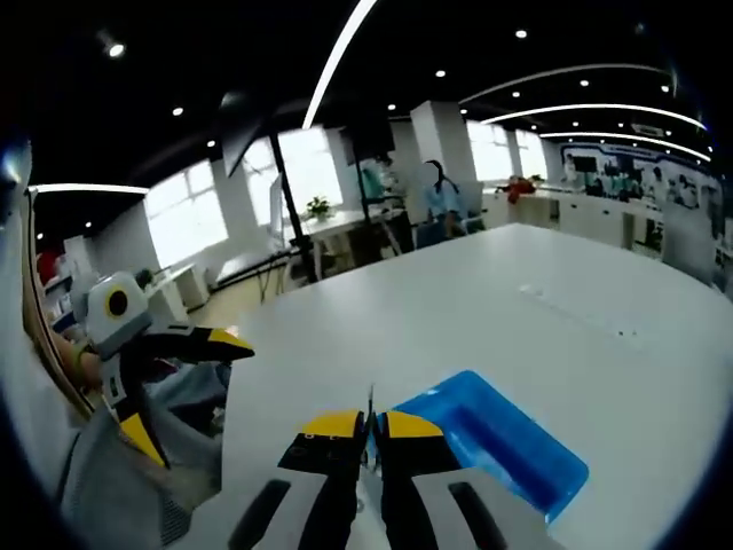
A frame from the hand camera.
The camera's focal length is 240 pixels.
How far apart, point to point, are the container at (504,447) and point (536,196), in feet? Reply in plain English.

About 9.7 feet.

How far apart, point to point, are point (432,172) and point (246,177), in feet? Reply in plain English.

About 10.9 feet.

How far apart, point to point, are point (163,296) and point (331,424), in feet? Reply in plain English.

About 11.1 feet.

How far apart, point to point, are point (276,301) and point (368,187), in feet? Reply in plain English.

About 4.6 feet.

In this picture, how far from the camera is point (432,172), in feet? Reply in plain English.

Depth: 6.4 feet.

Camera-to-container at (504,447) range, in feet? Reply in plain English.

It's about 0.6 feet away.

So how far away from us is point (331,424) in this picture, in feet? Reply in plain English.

0.3 feet.

